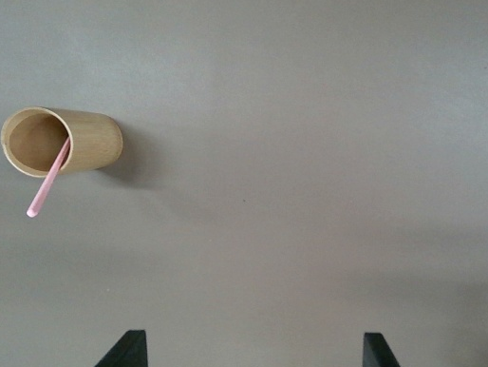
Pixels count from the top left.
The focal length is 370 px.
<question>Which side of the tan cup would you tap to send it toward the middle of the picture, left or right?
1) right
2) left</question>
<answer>2</answer>
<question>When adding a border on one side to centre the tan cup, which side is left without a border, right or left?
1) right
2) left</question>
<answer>1</answer>
